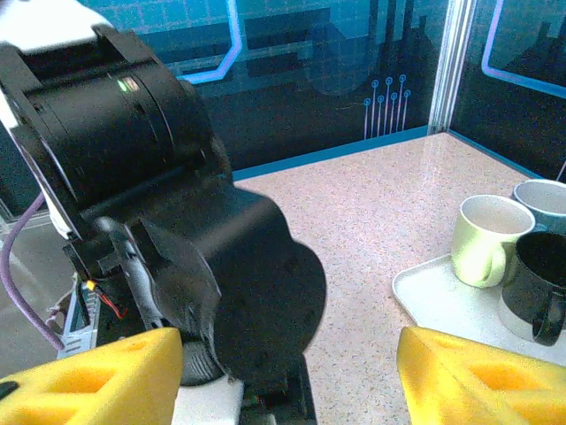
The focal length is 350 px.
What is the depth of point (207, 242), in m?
0.113
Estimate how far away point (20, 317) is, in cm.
49.7
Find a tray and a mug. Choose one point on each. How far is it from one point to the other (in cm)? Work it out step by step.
Tray: at (447, 305), depth ≈ 44.1 cm
Mug: at (492, 221), depth ≈ 44.5 cm
Gap across the image ≈ 12.4 cm
Depth gap = 44.5 - 44.1 = 0.4 cm
Distance = √(gap across the image² + depth gap²) = √(12.4² + 0.4²) = 12.4 cm
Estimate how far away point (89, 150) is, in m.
0.141
